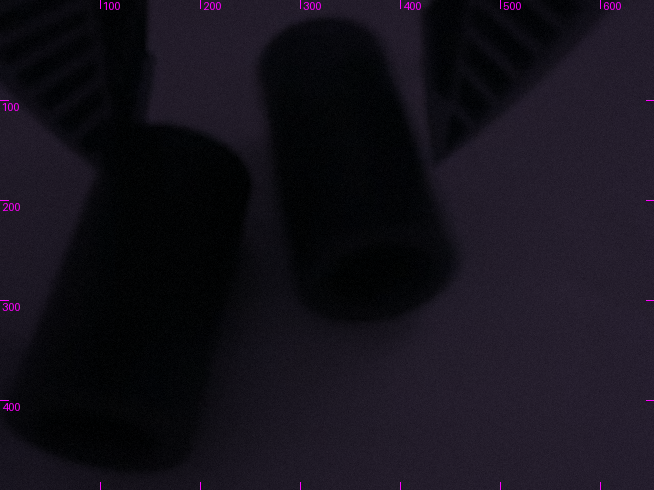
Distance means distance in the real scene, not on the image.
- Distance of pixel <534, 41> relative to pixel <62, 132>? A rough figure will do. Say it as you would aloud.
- eighty millimetres
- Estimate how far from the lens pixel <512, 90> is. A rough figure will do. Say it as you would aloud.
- seventy-eight millimetres
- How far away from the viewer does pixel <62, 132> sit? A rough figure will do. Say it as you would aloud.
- eighty-three millimetres
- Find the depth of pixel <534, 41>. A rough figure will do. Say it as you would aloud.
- seventy millimetres
